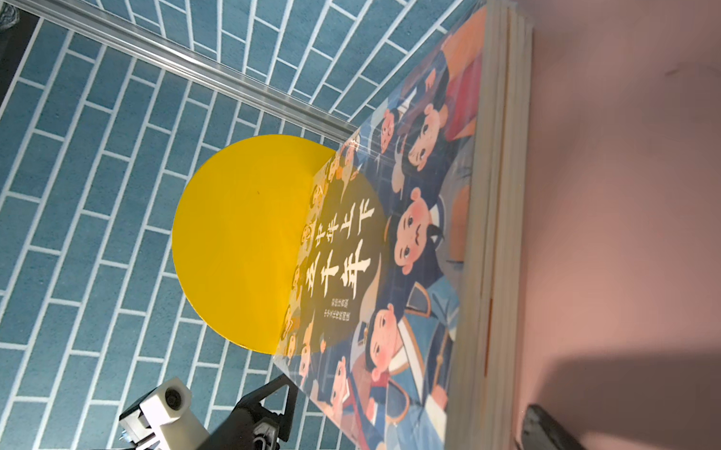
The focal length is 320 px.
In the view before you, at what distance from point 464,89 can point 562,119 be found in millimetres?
36

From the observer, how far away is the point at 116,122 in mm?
551

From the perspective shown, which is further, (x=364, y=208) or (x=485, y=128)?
(x=364, y=208)

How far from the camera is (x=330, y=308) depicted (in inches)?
7.78

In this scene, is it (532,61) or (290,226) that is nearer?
(532,61)

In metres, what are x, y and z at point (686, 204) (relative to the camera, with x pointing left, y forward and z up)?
(-0.079, 0.073, 0.005)

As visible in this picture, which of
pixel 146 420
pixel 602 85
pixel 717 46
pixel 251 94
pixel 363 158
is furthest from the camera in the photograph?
pixel 251 94

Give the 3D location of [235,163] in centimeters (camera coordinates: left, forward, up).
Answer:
(11.4, 31.1, 5.3)

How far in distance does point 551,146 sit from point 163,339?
60.4 centimetres

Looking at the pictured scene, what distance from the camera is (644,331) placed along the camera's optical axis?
74 millimetres

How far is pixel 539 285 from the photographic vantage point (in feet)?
0.336

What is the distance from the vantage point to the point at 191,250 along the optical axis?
0.286m

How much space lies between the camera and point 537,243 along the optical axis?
107 millimetres

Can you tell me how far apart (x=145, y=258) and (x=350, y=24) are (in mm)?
457

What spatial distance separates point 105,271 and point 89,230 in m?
0.063

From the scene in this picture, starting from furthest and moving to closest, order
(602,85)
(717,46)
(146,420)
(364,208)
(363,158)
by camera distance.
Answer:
(146,420)
(363,158)
(364,208)
(602,85)
(717,46)

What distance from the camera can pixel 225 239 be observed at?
29.8 cm

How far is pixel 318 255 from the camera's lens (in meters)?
0.247

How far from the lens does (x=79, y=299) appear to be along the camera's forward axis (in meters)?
0.502

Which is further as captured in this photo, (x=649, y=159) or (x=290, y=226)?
(x=290, y=226)

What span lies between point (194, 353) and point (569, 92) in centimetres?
61.1

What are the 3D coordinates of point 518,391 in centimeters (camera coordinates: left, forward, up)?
(-5.1, 9.8, -5.0)

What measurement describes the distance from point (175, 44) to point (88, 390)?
52.2cm
